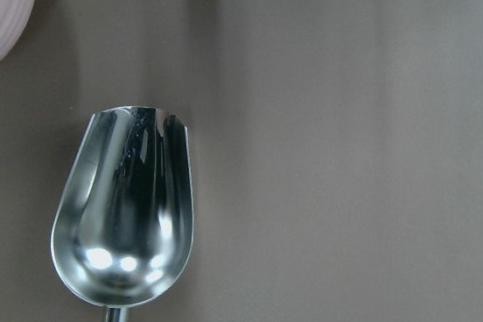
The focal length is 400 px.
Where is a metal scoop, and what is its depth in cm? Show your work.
Location: (121, 239)
Edge pixels: (53, 227), (184, 264)
Apparent span = sqrt((184 - 53)^2 + (264 - 227)^2) = 136 px
Real span ≈ 9.4 cm
Distance = focal length * real span / apparent span = 400 * 9.4 / 136 = 27.6 cm
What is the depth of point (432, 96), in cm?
33.2
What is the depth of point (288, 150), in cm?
32.7
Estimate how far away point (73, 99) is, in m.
0.31
